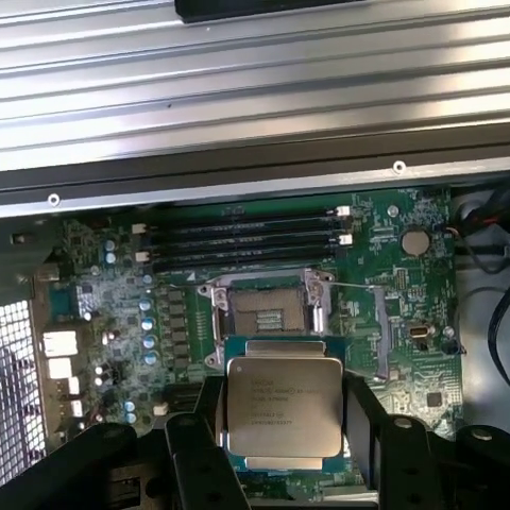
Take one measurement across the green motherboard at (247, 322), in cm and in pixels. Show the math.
Real size ~ 27.7 cm
Edge pixels: (93, 331), (453, 311)
Size in pixels = sqrt((453 - 93)**2 + (331 - 311)**2) = 361 px
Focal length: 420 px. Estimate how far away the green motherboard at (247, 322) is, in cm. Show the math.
Depth = focal length * real size / size in pixels = 420 * 27.7 / 361 = 32.2 cm
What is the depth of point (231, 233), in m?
0.316
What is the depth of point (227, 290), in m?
0.317
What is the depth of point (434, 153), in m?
0.161
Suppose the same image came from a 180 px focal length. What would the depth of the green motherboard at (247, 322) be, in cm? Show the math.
Depth = focal length * real size / size in pixels = 180 * 27.7 / 361 = 13.8 cm
